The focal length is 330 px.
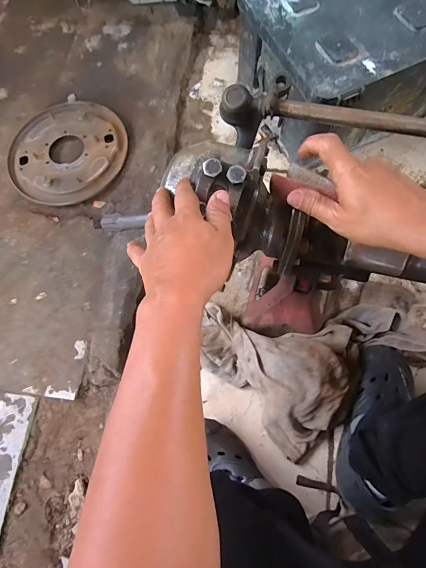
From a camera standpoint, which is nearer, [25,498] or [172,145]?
[25,498]

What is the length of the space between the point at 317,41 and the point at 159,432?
0.744 m

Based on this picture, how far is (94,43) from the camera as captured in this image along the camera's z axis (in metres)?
0.908

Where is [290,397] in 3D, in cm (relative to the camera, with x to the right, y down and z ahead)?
(12.9, 19.0, 56.2)

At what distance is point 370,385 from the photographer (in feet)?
1.941

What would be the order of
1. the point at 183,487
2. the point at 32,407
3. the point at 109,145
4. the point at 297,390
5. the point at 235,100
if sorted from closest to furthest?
the point at 183,487, the point at 235,100, the point at 297,390, the point at 32,407, the point at 109,145

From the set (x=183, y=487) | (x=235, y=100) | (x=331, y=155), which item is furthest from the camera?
(x=235, y=100)

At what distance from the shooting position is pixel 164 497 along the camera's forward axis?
189 mm

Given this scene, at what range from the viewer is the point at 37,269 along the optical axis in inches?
28.87

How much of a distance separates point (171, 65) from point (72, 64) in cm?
27.5

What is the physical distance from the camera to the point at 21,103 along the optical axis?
33.99 inches

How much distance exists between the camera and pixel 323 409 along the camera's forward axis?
22.51 inches

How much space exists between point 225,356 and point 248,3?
71.1 centimetres

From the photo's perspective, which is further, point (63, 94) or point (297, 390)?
point (63, 94)

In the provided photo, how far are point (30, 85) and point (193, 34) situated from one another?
46.6 centimetres

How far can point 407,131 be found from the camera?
0.430 meters

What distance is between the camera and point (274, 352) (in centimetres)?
59.7

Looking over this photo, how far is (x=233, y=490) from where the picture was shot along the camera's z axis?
31.8 centimetres

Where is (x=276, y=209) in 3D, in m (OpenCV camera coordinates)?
(0.074, -0.087, 0.388)

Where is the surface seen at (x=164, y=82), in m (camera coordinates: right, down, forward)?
(-0.125, -0.521, 0.852)

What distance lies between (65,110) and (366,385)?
91.5 centimetres

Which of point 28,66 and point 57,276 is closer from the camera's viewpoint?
point 57,276

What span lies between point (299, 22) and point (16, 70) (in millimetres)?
746
